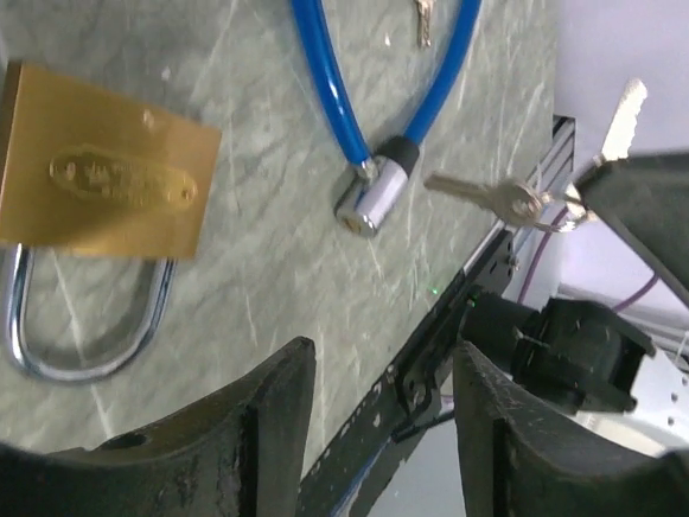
If the photo were rotated 180 degrees, which side of the open-shackled padlock located at (103,160) would the small silver key located at (425,30) be on, left or right?
Left

If the image were wrongly displayed as its mirror image, which way would one look from the open-shackled padlock located at (103,160) to find the small silver key located at (425,30), left or right?
Left

